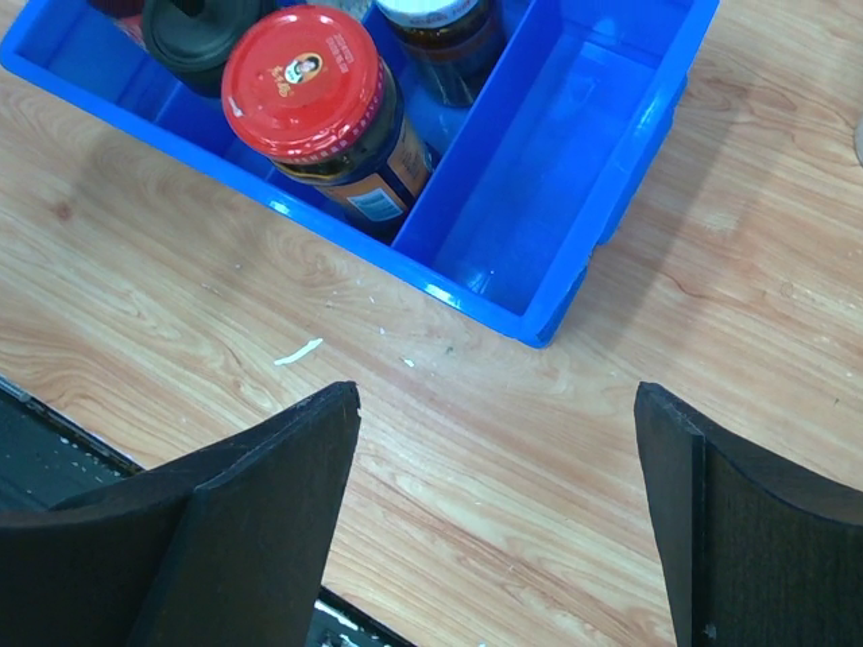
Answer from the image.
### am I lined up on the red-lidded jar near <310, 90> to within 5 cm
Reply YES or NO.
NO

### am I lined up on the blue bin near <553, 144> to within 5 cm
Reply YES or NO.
NO

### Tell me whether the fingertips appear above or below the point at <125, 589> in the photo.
above

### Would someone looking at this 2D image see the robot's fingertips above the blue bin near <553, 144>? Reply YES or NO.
NO

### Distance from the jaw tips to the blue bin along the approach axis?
23.0 cm

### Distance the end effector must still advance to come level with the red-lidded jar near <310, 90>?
13.1 cm

